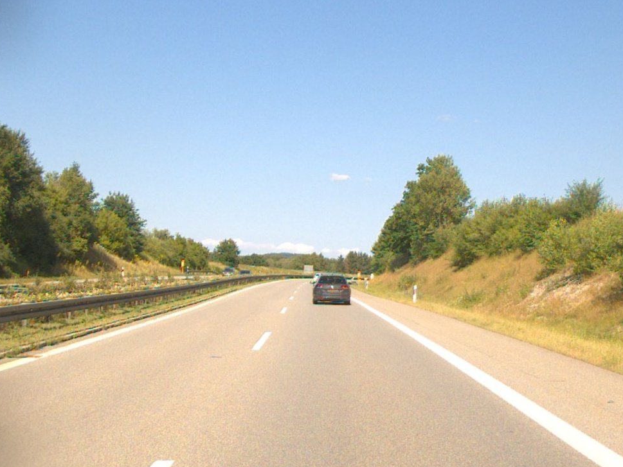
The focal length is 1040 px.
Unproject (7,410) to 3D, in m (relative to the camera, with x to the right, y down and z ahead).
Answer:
(-3.32, 1.84, 11.45)

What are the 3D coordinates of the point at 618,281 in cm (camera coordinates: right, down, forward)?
(1111, 163, 3712)

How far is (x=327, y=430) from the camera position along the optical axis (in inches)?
396

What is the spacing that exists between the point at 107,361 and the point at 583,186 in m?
49.2

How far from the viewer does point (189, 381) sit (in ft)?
47.0

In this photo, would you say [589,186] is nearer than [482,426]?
No

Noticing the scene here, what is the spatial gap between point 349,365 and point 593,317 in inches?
737

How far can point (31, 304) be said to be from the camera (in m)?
22.2

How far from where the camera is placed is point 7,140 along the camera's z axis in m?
77.1

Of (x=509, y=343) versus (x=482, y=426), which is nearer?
(x=482, y=426)

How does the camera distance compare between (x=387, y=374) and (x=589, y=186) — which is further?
(x=589, y=186)

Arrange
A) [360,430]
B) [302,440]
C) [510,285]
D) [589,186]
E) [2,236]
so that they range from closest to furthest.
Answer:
1. [302,440]
2. [360,430]
3. [510,285]
4. [589,186]
5. [2,236]

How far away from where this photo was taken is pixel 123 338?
2322 centimetres

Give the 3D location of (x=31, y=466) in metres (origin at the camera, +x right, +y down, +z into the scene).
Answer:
(-2.18, 1.73, 8.14)

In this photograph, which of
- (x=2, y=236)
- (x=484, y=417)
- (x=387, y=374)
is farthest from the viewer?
(x=2, y=236)

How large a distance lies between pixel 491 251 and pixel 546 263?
27.9m

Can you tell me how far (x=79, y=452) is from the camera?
8.75m

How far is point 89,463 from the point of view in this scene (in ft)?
27.4

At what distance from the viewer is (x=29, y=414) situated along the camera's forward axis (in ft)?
36.4

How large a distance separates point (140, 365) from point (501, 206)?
64.7m

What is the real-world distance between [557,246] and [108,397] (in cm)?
3960

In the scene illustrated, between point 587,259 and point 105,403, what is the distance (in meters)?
33.3

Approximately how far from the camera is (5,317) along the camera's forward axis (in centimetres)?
1980
